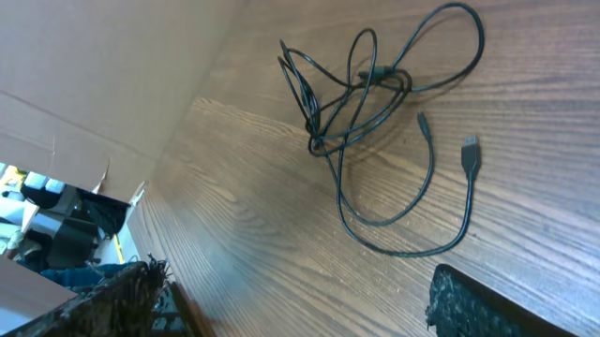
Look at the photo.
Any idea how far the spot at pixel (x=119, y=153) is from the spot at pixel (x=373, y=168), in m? About 0.768 metres
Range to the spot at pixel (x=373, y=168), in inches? About 15.2 inches
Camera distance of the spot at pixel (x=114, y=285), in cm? About 7.3 centimetres
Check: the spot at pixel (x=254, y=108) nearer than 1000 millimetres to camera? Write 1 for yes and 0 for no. 1
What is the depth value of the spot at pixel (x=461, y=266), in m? About 0.279 metres
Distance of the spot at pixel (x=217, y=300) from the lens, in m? About 0.488 metres
